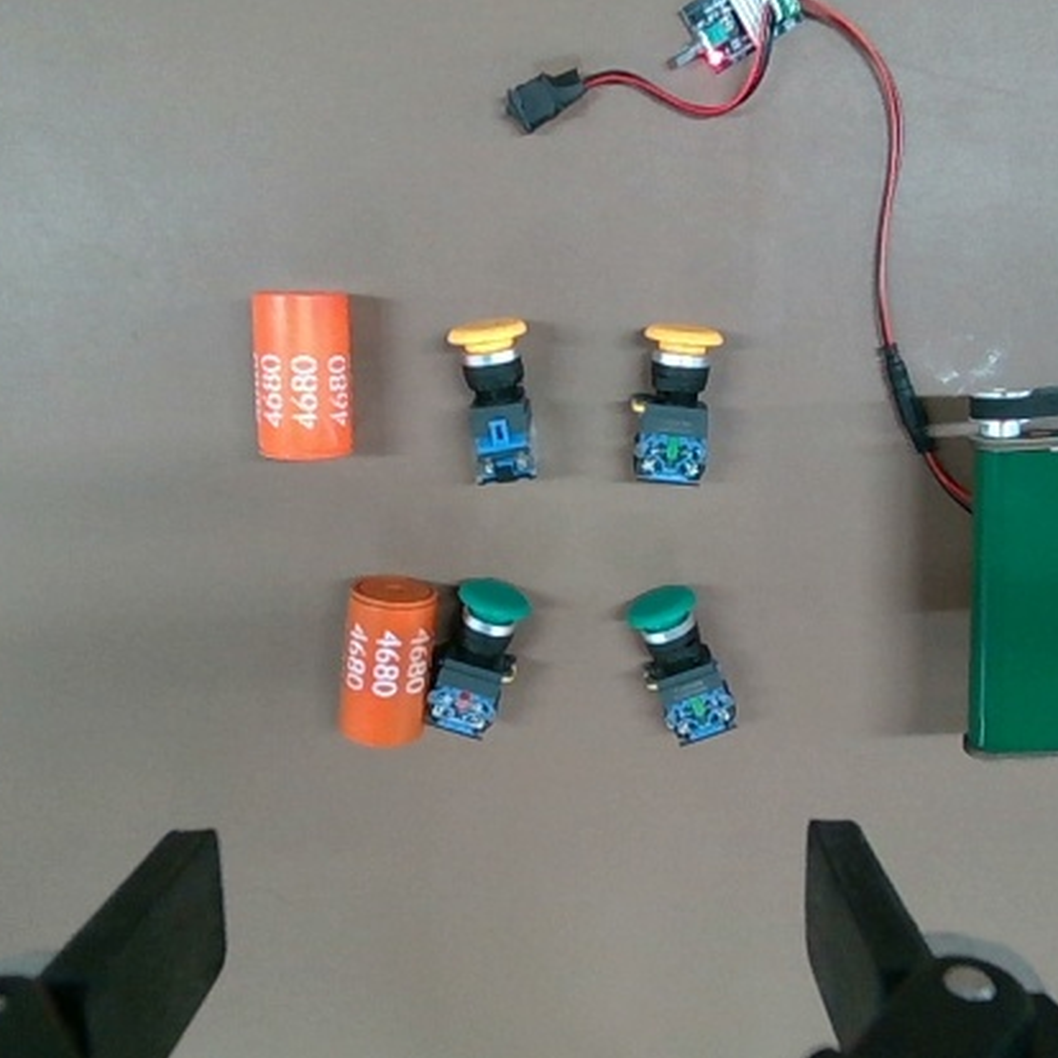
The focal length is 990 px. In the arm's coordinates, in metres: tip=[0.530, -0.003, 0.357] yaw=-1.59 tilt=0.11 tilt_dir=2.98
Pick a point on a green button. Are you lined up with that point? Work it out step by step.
Green button: pixel (663, 609)
Spot straight below the gripper: (574, 454)
Gap right in the image ≈ 0.045 m
Gap up in the image ≈ -0.077 m
Image right, in the arm's axes = (cos(yaw), sin(yaw)) = (cos(-1.59), sin(-1.59)) = (-0.019, -1.000)
Image up, in the arm's axes = (-sin(yaw), cos(yaw)) = (1.000, -0.019)
Move = gap right × image right + gap up × image up = 0.045 × (-0.019, -1.000) + (-0.077) × (1.000, -0.019) = (-0.078, -0.044) m
New position = tip + move = (0.530, -0.003) + (-0.078, -0.044) = (0.452, -0.047) m
Length of the move = √((-0.078)² + (-0.044)²) = 0.090 m
Lined up (within 0.02 m)? 0.090 ≥ 0.02, so no
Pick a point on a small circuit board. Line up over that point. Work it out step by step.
Small circuit board: pixel (724, 21)
Spot straight below the gripper: (574, 454)
Gap right in the image ≈ 0.077 m
Gap up in the image ≈ 0.214 m
Image right, in the arm's axes = (cos(yaw), sin(yaw)) = (cos(-1.59), sin(-1.59)) = (-0.019, -1.000)
Image up, in the arm's axes = (-sin(yaw), cos(yaw)) = (1.000, -0.019)
Move = gap right × image right + gap up × image up = 0.077 × (-0.019, -1.000) + 0.214 × (1.000, -0.019) = (0.213, -0.081) m
New position = tip + move = (0.530, -0.003) + (0.213, -0.081) = (0.743, -0.084) m
Length of the move = √(0.213² + (-0.081)²) = 0.228 m
Lined up before moving (within 0.02 m)? 0.228 ≥ 0.02, so no
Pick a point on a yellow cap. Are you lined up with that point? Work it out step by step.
Yellow cap: pixel (486, 336)
Spot straight below the gripper: (574, 454)
Gap right in the image ≈ -0.040 m
Gap up in the image ≈ 0.065 m
Image right, in the arm's axes = (cos(yaw), sin(yaw)) = (cos(-1.59), sin(-1.59)) = (-0.019, -1.000)
Image up, in the arm's axes = (-sin(yaw), cos(yaw)) = (1.000, -0.019)
Move = gap right × image right + gap up × image up = -0.040 × (-0.019, -1.000) + 0.065 × (1.000, -0.019) = (0.066, 0.039) m
New position = tip + move = (0.530, -0.003) + (0.066, 0.039) = (0.596, 0.036) m
Length of the move = √(0.066² + 0.039²) = 0.077 m
Lined up (within 0.02 m)? 0.077 ≥ 0.02, so no
